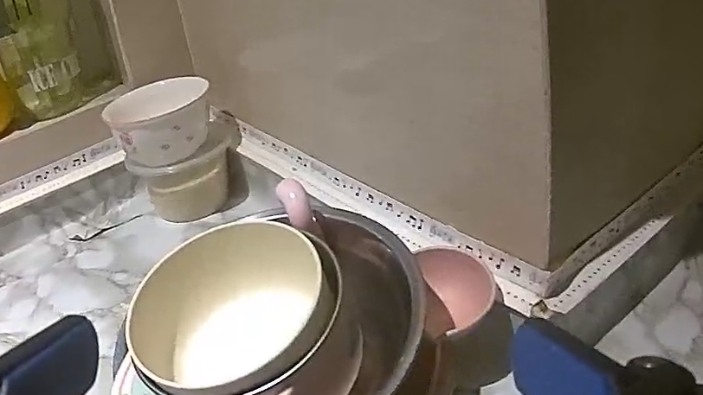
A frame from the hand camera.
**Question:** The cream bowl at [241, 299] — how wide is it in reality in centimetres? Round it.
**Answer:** 11

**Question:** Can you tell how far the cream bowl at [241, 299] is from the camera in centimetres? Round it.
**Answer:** 36

